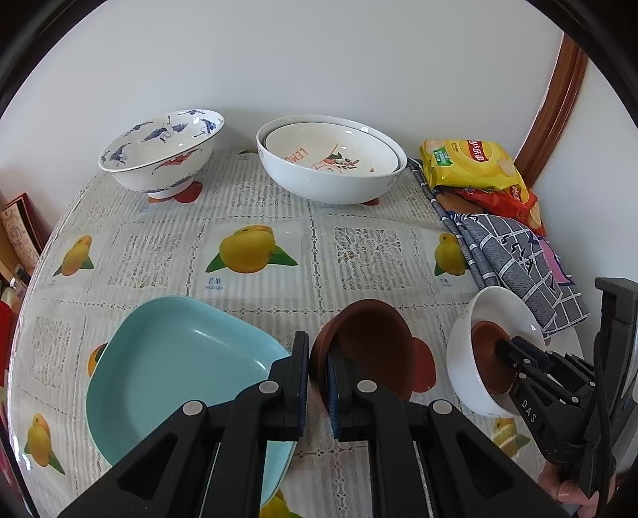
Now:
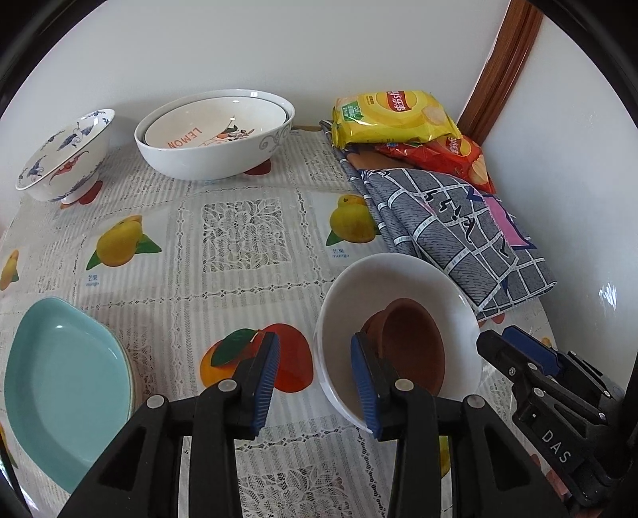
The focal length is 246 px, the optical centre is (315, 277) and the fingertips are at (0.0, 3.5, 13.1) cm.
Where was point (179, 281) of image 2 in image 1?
[321, 295]
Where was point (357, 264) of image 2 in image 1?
[479, 296]
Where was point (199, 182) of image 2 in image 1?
[317, 204]
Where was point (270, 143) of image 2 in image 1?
[393, 182]
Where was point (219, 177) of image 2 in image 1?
[342, 203]
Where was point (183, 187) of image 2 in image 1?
[303, 206]
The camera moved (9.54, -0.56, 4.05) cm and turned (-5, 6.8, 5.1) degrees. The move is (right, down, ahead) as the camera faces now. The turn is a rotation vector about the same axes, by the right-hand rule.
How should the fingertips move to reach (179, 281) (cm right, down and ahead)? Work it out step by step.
Match in image 1: (321, 295)
Lens distortion: too large to triangulate
Estimated depth ≈ 18.6 cm
Right of the camera ≈ -11.6 cm
Down from the camera ≈ 0.3 cm
From the fingertips = (right, down, depth) - fingertips = (-11.6, 0.3, 18.6) - (0.0, 3.5, 13.1) = (-11.6, -3.2, 5.5) cm
Between the fingers? no
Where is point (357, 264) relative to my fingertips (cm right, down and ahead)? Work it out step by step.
Match in image 1: (479, 296)
Lens distortion: too large to triangulate
Estimated depth ≈ 15.2 cm
Right of the camera = (x - centre x) × depth / focal length = (357 - 315) × 15.2 / 246 = 2.6 cm
Down from the camera = (y - centre y) × depth / focal length = (264 - 277) × 15.2 / 246 = -0.8 cm
From the fingertips = (right, down, depth) - fingertips = (2.6, -0.8, 15.2) - (0.0, 3.5, 13.1) = (2.6, -4.3, 2.1) cm
Between the fingers? no
